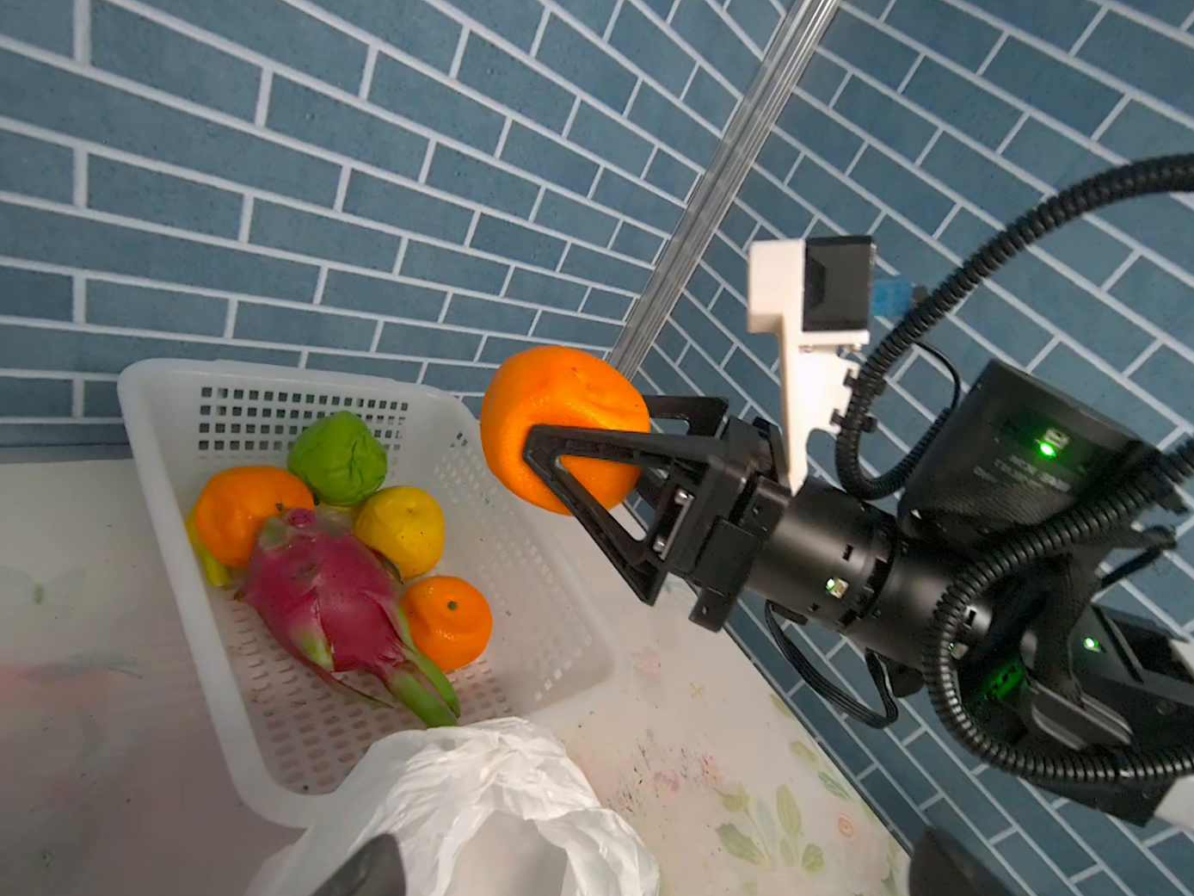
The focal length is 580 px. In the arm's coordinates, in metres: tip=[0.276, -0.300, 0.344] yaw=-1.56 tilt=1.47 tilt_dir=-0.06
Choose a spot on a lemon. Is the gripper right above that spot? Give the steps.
Lemon: at (402, 531)
Spot straight below the gripper: below the picture
Offset right in the picture: about -0.076 m
Offset up in the picture: about 0.349 m
Picture right, in the arm's axes = (cos(yaw), sin(yaw)) = (cos(-1.56), sin(-1.56)) = (0.011, -1.000)
Picture up, in the arm's axes = (-sin(yaw), cos(yaw)) = (1.000, 0.011)
Move = offset right * picture right + offset up * picture up = -0.076 * (0.011, -1.000) + 0.349 * (1.000, 0.011) = (0.348, 0.080) m
Target = tip + move = (0.276, -0.300) + (0.348, 0.080) = (0.624, -0.220) m
Length of the move = sqrt(0.348^2 + 0.080^2) = 0.357 m
Lined up (within 0.02 m)? 0.357 >= 0.02, so no
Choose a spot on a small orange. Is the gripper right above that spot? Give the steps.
Small orange: at (449, 619)
Spot straight below the gripper: below the picture
Offset right in the picture: about -0.015 m
Offset up in the picture: about 0.297 m
Picture right, in the arm's axes = (cos(yaw), sin(yaw)) = (cos(-1.56), sin(-1.56)) = (0.011, -1.000)
Picture up, in the arm's axes = (-sin(yaw), cos(yaw)) = (1.000, 0.011)
Move = offset right * picture right + offset up * picture up = -0.015 * (0.011, -1.000) + 0.297 * (1.000, 0.011) = (0.297, 0.018) m
Target = tip + move = (0.276, -0.300) + (0.297, 0.018) = (0.573, -0.282) m
Length of the move = sqrt(0.297^2 + 0.018^2) = 0.298 m
Lined up (within 0.02 m)? 0.298 >= 0.02, so no
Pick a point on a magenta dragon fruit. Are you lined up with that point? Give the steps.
Magenta dragon fruit: at (323, 589)
Spot straight below the gripper: below the picture
Offset right in the picture: about -0.100 m
Offset up in the picture: about 0.250 m
Picture right, in the arm's axes = (cos(yaw), sin(yaw)) = (cos(-1.56), sin(-1.56)) = (0.011, -1.000)
Picture up, in the arm's axes = (-sin(yaw), cos(yaw)) = (1.000, 0.011)
Move = offset right * picture right + offset up * picture up = -0.100 * (0.011, -1.000) + 0.250 * (1.000, 0.011) = (0.249, 0.103) m
Target = tip + move = (0.276, -0.300) + (0.249, 0.103) = (0.525, -0.197) m
Length of the move = sqrt(0.249^2 + 0.103^2) = 0.269 m
Lined up (within 0.02 m)? 0.269 >= 0.02, so no
